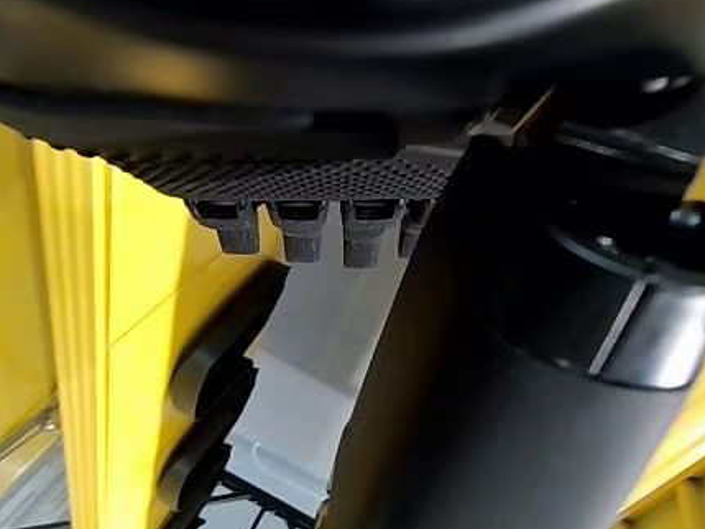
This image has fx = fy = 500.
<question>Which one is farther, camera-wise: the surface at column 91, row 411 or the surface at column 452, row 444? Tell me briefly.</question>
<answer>The surface at column 91, row 411, by depth.</answer>
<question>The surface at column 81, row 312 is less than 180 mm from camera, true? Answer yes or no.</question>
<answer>no</answer>
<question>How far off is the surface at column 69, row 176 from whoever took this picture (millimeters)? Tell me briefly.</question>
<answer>The camera is 332 mm from the surface at column 69, row 176.</answer>
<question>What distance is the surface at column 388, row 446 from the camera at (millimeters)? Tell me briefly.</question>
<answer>Somewhere near 63 mm.</answer>
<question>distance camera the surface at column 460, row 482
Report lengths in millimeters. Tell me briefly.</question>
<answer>It's 59 mm away.</answer>
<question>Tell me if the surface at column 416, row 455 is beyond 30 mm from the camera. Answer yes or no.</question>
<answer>yes</answer>
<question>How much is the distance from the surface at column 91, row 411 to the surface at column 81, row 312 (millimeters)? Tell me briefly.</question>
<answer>141 mm</answer>
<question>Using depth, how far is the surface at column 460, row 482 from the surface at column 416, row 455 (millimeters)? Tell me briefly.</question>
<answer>Straight line: 6 mm.</answer>
